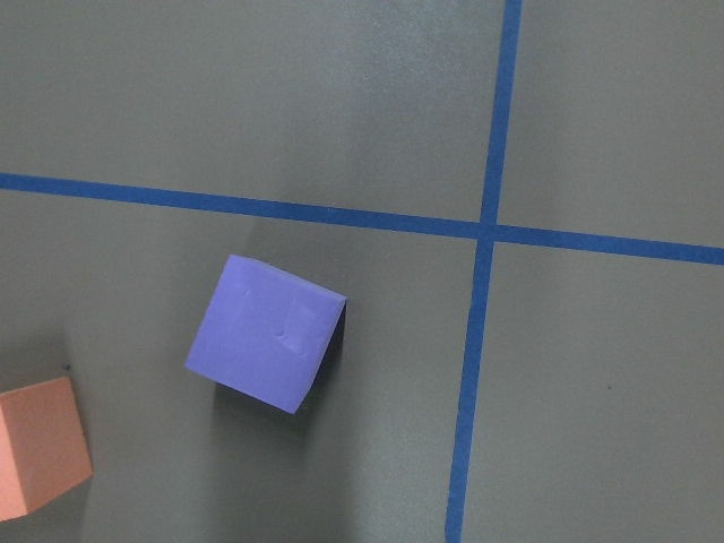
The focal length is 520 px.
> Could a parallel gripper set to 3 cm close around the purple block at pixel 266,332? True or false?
False
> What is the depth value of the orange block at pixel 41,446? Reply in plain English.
Along the camera's viewing axis, the orange block at pixel 41,446 is 28.6 cm out.
